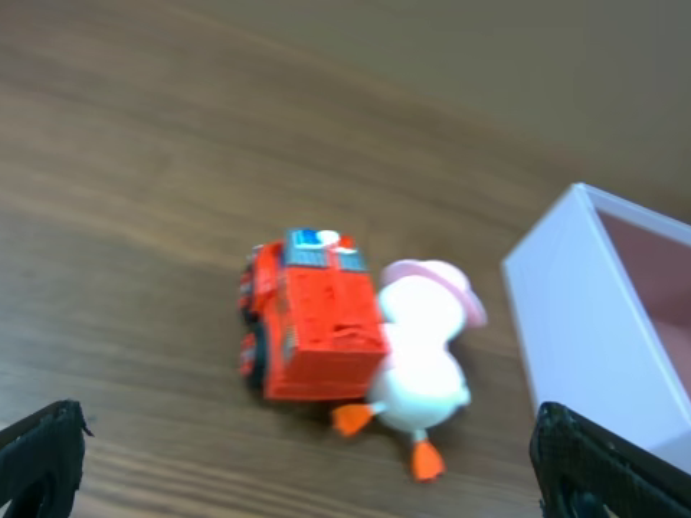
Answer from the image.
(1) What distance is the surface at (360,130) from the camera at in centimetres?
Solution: Along the camera's viewing axis, the surface at (360,130) is 48.3 centimeters out.
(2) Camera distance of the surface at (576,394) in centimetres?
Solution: From the lens, the surface at (576,394) is about 28.5 centimeters away.
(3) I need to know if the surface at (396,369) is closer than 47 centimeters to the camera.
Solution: Yep.
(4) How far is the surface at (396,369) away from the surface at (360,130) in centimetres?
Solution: Between the surface at (396,369) and the surface at (360,130), the distance is 30.9 centimeters.
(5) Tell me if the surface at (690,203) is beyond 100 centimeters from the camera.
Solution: Nope.
